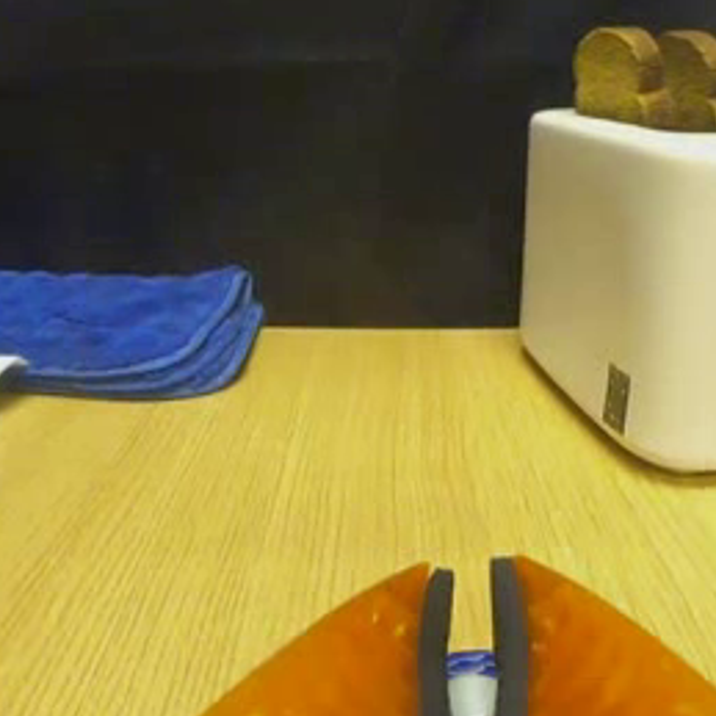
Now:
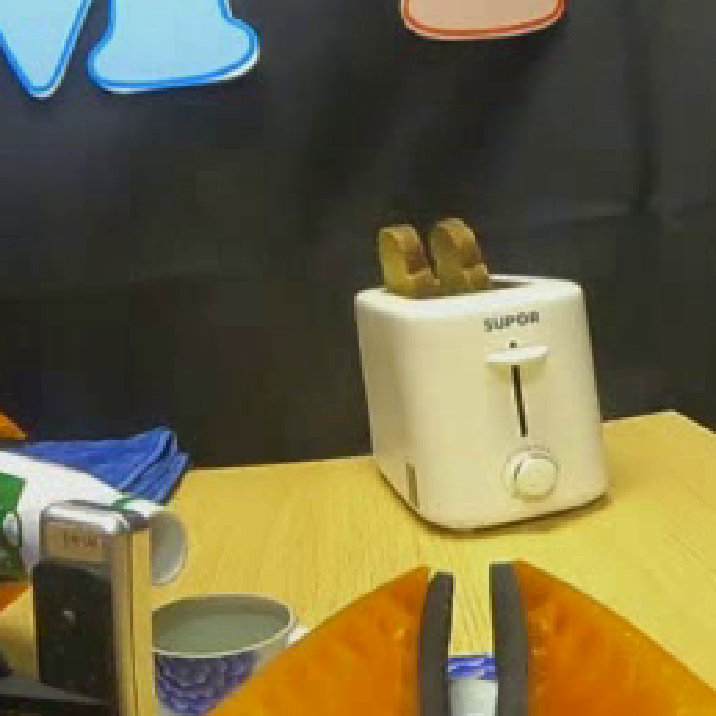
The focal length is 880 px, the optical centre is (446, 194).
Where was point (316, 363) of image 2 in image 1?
[452, 203]
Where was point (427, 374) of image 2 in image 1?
[687, 245]
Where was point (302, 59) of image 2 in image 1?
out of view
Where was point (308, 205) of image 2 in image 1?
out of view
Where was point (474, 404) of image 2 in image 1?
out of view
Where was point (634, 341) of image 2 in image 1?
out of view
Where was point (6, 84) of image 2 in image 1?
out of view
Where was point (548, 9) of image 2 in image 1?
out of view
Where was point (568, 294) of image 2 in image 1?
out of view
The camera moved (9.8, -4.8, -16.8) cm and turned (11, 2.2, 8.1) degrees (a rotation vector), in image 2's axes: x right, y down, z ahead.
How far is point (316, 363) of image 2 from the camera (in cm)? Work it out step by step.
Match in image 1: (452, 203)
Lens distortion: too large to triangulate
Estimated depth ≈ 72.8 cm
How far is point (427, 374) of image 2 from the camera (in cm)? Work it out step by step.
Match in image 1: (687, 245)
Lens distortion: too large to triangulate
Estimated depth ≈ 49.8 cm
